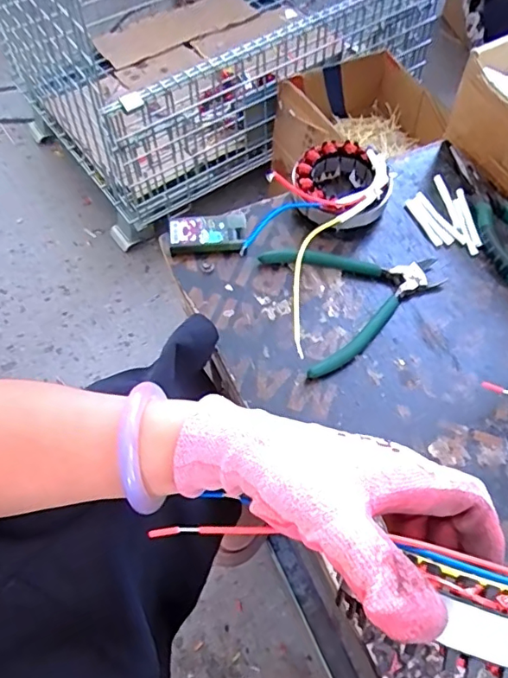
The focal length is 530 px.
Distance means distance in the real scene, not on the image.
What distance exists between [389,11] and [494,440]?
39.86 inches

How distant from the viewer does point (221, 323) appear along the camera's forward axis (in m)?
0.429

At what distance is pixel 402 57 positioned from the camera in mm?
1189

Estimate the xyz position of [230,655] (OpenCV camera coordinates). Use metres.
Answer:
(-0.036, 0.478, 0.792)

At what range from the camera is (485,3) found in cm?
89.7

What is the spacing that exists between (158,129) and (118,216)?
28.6 centimetres

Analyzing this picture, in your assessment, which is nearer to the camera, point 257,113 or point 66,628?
point 66,628

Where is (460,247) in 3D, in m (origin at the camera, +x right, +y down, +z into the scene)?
(0.183, -0.081, 0.470)

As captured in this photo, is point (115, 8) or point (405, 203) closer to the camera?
point (405, 203)

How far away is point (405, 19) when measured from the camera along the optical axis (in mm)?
1114

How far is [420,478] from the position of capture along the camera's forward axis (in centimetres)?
24.2

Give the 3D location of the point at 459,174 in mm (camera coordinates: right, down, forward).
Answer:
(195, -156, 506)

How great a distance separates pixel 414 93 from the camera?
1030mm

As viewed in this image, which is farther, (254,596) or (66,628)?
(254,596)

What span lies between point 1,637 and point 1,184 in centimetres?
123.1

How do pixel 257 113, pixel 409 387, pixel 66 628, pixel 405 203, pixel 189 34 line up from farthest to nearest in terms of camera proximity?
1. pixel 189 34
2. pixel 257 113
3. pixel 405 203
4. pixel 409 387
5. pixel 66 628

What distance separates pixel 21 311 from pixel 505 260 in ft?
3.210

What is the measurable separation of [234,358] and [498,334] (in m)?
0.215

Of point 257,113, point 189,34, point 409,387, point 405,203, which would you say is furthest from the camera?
point 189,34

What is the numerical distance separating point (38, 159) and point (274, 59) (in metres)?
0.679

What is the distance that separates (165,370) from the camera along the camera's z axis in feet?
1.216

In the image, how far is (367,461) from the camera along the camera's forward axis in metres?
0.244

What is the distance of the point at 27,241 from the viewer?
120.7 cm
